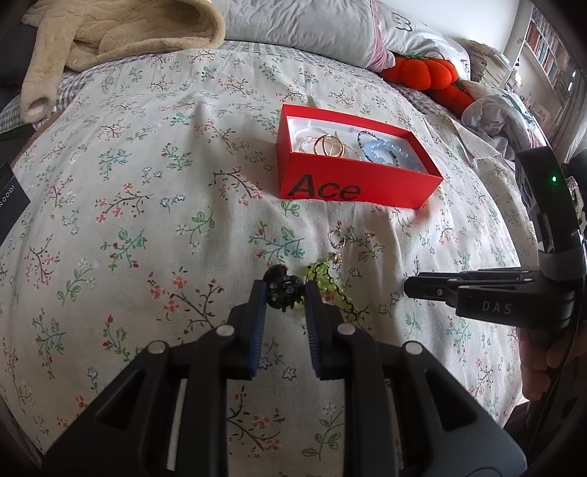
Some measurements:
Estimate the distance between the camera and the orange plush located at (x=421, y=73). [centimetres] Round it.
Answer:
56
Estimate the distance between the camera and pixel (x=154, y=80). [centimetres] Round it.
Answer:
34
Estimate the distance between the camera and pixel (x=253, y=69). [centimetres] Round it.
Answer:
37
Estimate the distance between the camera and pixel (x=135, y=107). [centimetres] Round it.
Answer:
27
Estimate the distance between the camera and pixel (x=335, y=396). [centimetres] Round it.
Answer:
12
Estimate the distance between the camera and pixel (x=302, y=370). [centimetres] Round it.
Answer:
13
